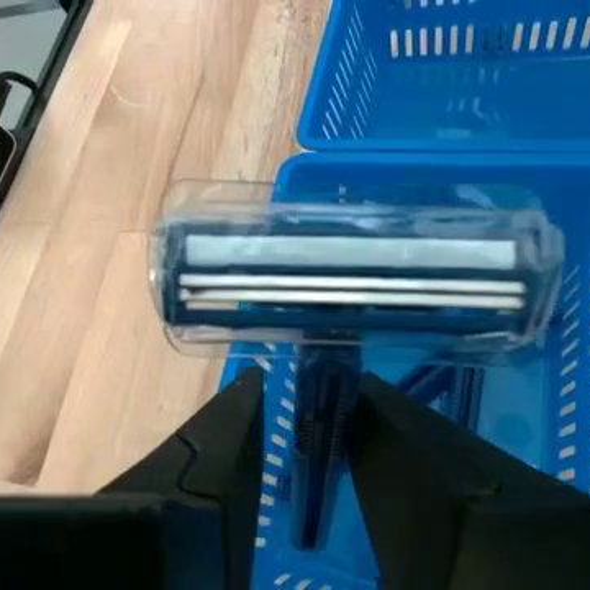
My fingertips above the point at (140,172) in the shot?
No.

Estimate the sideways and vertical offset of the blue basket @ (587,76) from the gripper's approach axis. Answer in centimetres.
14.0 centimeters to the right, 6.6 centimeters up.

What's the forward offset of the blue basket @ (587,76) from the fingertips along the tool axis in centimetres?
15.9 centimeters.

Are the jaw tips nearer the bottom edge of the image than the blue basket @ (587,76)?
Yes.

